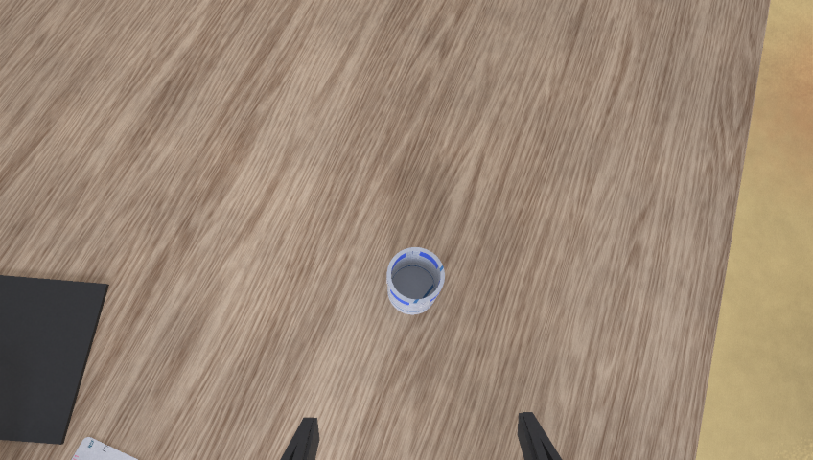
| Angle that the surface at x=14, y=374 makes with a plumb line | 90° |
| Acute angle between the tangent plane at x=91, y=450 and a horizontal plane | 0° |
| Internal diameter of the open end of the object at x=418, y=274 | 2.9 cm |
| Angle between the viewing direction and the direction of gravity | 20° |
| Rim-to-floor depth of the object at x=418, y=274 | 3.3 cm |
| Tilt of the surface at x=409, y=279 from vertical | 90° |
